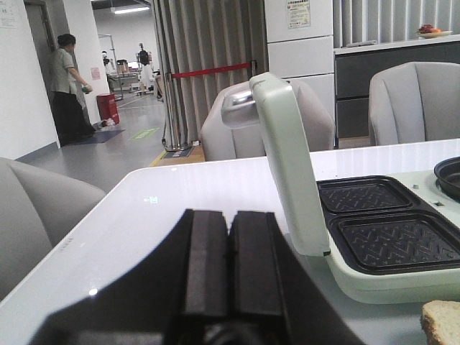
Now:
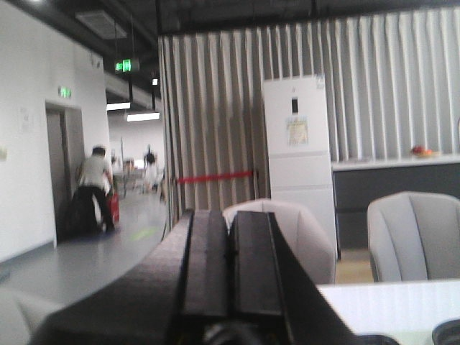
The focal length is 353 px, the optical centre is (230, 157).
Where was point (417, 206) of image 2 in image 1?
[423, 74]
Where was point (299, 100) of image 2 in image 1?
out of view
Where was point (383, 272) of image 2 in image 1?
[381, 140]
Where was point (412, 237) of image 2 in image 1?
[414, 106]
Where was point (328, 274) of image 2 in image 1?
[326, 144]
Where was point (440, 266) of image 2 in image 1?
[439, 134]
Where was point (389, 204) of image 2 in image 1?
[393, 73]
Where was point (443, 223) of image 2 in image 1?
[447, 90]
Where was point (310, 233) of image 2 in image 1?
[309, 106]
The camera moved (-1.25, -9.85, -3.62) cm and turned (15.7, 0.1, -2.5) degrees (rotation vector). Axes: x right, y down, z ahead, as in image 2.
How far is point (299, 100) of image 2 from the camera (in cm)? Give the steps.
In image 1: out of view, so can't triangulate
Depth ≈ 329.5 cm
